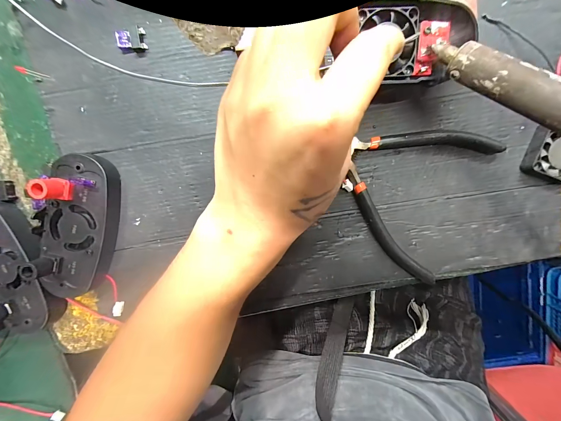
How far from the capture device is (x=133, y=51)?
189 mm

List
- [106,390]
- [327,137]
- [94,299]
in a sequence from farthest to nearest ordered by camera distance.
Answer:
[94,299]
[106,390]
[327,137]

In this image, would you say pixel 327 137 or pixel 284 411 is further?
pixel 284 411

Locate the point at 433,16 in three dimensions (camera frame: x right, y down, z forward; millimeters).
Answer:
(100, -127, 159)

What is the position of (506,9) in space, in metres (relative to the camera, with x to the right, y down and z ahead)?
(0.174, -0.154, 0.187)

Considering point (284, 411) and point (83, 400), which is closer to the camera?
point (83, 400)

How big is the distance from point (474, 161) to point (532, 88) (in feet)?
0.30

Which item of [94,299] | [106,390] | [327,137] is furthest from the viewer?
[94,299]

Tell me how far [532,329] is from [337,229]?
3.342 feet

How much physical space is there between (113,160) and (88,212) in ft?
0.15

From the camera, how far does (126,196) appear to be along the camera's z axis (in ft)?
0.67

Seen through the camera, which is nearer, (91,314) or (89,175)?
(89,175)

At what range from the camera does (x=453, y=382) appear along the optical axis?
0.34 meters

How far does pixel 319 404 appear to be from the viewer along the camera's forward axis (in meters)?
0.28

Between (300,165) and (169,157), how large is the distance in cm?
14.1

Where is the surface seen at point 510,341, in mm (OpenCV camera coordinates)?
(775, 442, 819)

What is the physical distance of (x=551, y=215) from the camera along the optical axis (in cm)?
20.8

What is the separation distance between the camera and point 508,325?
832mm

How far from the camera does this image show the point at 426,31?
16.0 centimetres

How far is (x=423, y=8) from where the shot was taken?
15.7 cm

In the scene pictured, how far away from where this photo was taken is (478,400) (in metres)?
0.34

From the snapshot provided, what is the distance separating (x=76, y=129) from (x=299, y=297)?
0.23 metres

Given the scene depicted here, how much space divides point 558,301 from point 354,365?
0.85m
